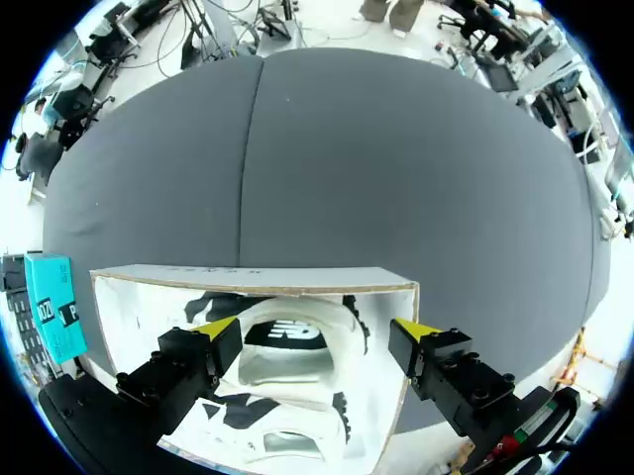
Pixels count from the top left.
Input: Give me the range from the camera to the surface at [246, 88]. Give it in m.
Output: 0.246
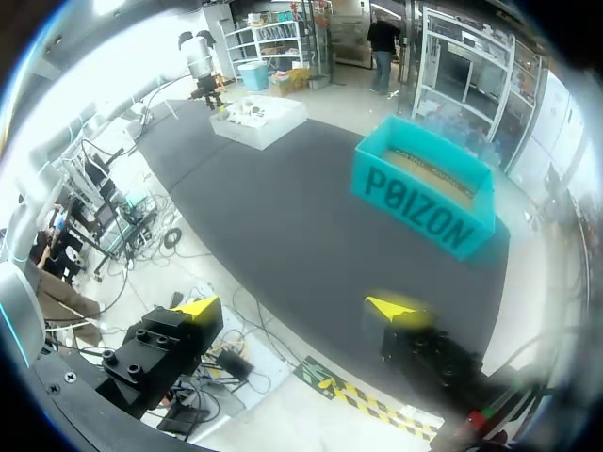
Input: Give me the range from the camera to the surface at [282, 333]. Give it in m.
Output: 1.055
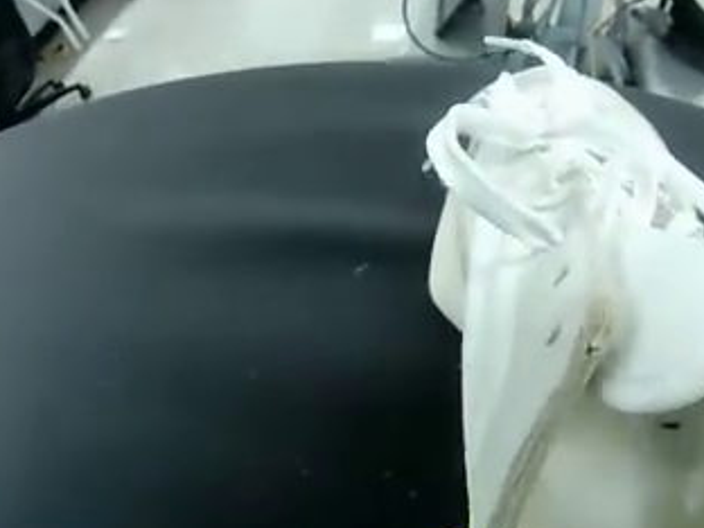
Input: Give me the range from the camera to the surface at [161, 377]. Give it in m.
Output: 0.217
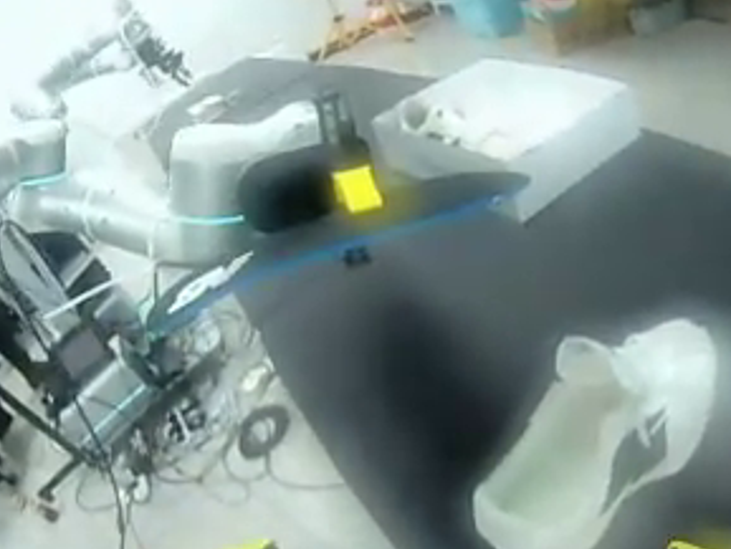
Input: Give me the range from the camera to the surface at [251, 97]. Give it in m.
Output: 1.968
